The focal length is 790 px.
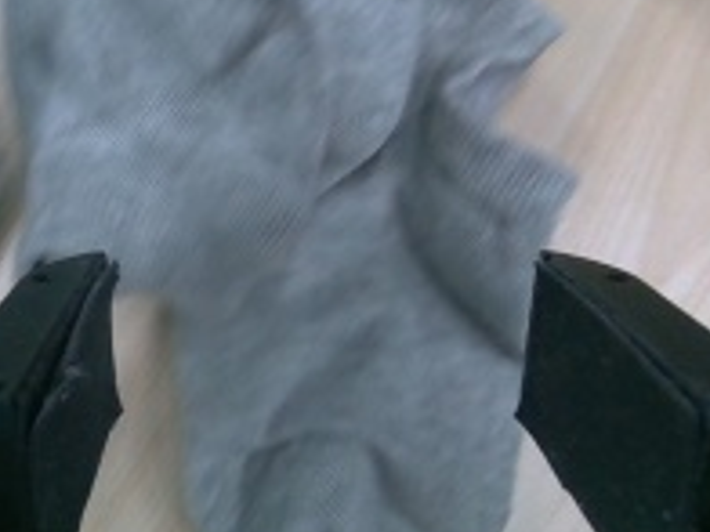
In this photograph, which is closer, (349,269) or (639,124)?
(349,269)

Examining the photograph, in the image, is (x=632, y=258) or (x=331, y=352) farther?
(x=632, y=258)

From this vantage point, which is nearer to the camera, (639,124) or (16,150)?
(16,150)

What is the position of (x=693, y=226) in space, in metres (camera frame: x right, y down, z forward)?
(0.082, -0.010, 0.205)

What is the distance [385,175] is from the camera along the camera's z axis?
0.168 meters

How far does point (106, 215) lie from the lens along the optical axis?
0.443 ft

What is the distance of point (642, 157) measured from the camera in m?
0.203

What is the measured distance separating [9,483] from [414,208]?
117mm

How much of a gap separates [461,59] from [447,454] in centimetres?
8.3

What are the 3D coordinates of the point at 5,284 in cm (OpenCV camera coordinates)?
(-7.2, 0.4, 15.4)

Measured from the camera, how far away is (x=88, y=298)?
3.44 inches

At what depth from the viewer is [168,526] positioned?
0.162m

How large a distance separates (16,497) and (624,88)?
7.01 inches

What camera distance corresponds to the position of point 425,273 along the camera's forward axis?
173 mm

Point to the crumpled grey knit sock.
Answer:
[327,190]

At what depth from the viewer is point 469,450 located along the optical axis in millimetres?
172

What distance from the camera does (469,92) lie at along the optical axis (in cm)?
16.7

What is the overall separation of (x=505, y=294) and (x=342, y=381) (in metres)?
0.038
